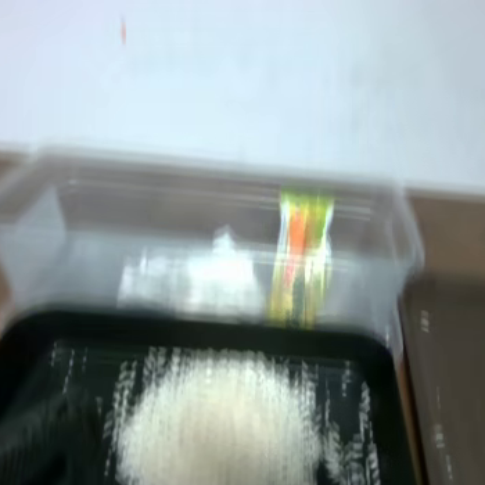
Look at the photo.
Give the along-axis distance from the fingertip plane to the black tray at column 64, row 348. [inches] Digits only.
8.1
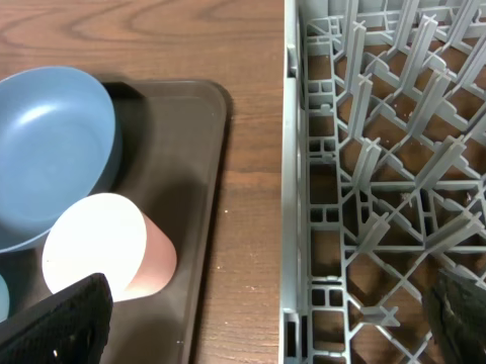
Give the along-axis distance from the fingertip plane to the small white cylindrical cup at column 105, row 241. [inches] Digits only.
4.5
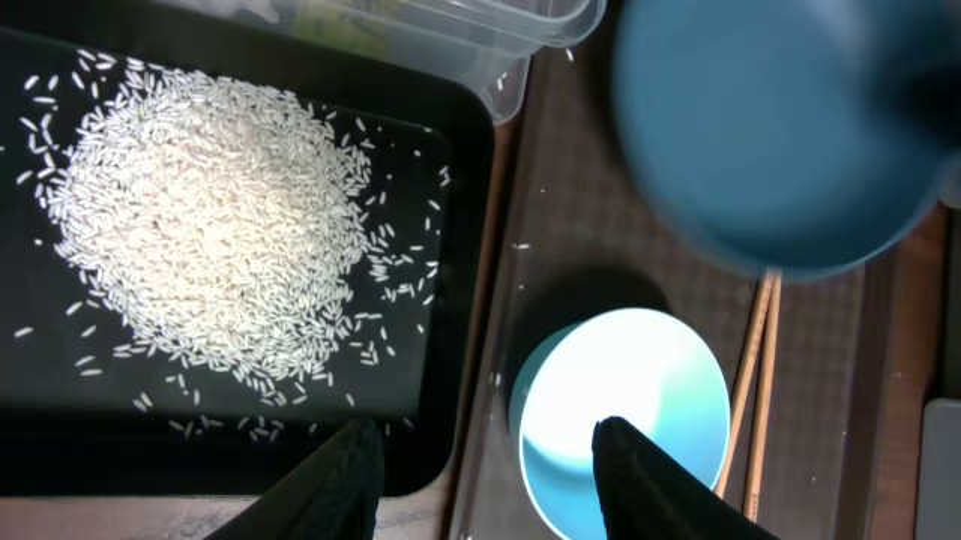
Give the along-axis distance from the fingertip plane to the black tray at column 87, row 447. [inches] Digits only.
3.2
